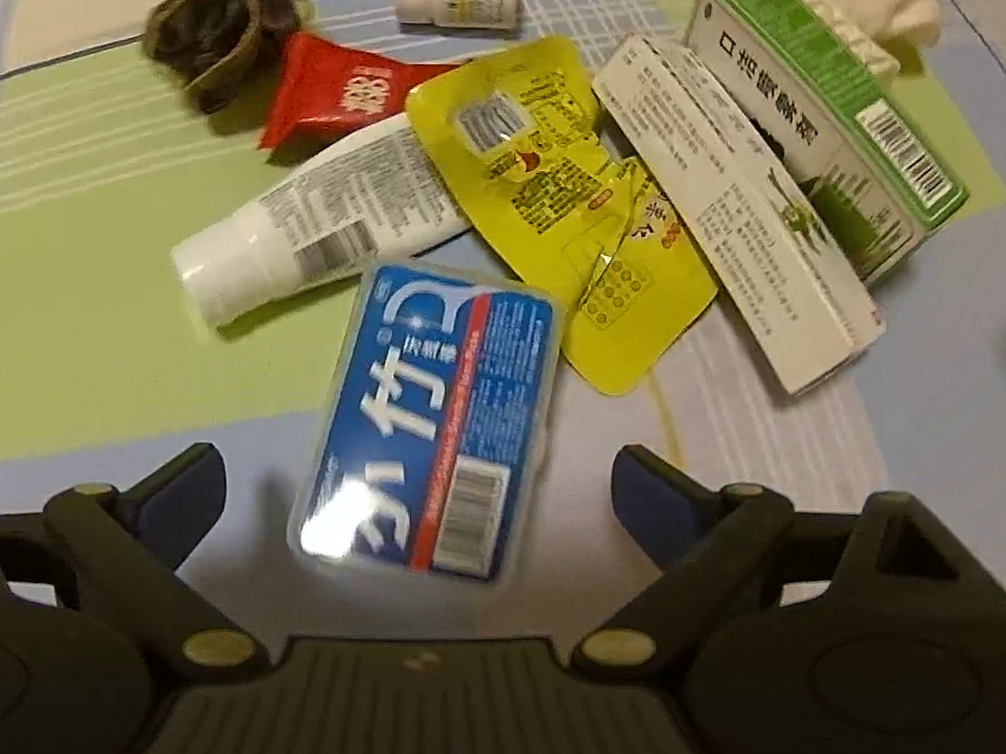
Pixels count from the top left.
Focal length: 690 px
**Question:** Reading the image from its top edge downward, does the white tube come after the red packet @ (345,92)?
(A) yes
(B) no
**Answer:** A

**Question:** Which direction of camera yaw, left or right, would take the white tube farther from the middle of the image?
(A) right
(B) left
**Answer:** A

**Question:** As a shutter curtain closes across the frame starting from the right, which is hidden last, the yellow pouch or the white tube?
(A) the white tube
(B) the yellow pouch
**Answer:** A

